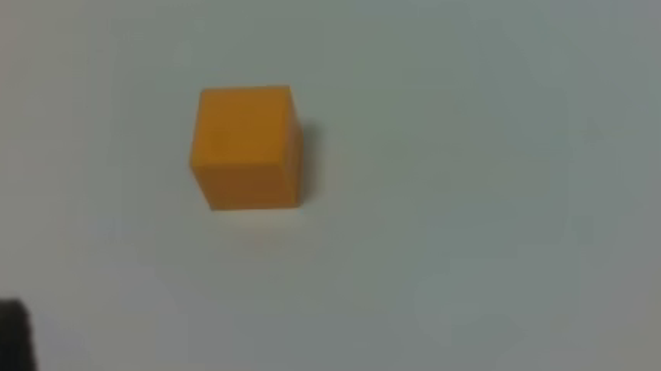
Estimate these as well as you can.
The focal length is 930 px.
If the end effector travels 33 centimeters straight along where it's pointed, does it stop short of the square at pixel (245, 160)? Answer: no
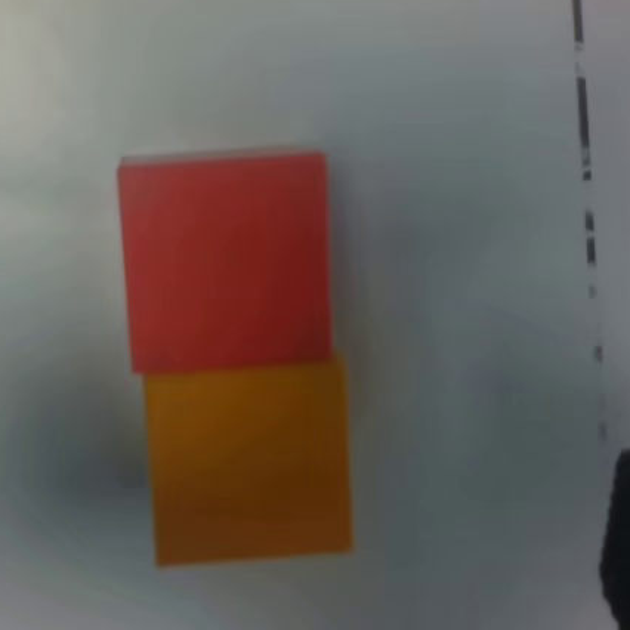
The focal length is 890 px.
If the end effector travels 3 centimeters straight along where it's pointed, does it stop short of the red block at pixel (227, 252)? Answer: yes
